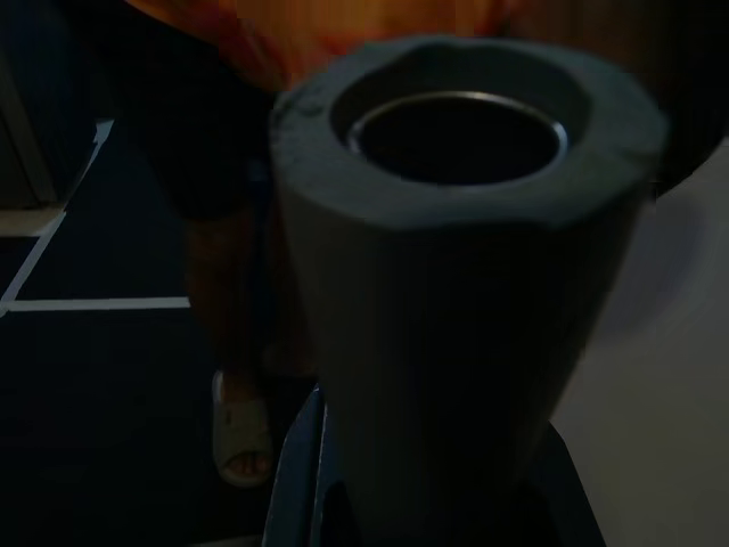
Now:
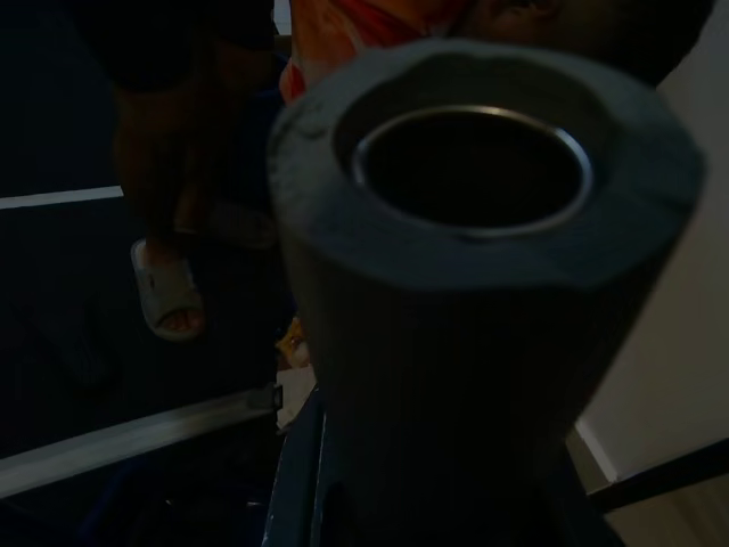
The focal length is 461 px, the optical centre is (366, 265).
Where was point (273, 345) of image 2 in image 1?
hidden
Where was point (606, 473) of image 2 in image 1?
out of view
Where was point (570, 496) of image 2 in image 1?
on the gripper
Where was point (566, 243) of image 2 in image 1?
on the gripper
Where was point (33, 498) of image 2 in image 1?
out of view
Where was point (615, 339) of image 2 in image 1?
on the gripper
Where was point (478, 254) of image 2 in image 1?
on the gripper
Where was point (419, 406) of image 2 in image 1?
on the gripper
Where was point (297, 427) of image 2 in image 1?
on the gripper
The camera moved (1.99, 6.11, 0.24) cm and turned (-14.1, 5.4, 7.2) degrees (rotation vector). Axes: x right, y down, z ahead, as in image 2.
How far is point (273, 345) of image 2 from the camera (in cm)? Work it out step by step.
Match in image 1: hidden, so can't triangulate
Depth ≈ 84.5 cm
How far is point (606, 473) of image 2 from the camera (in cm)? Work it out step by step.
Match in image 1: out of view, so can't triangulate
Depth ≈ 66.1 cm
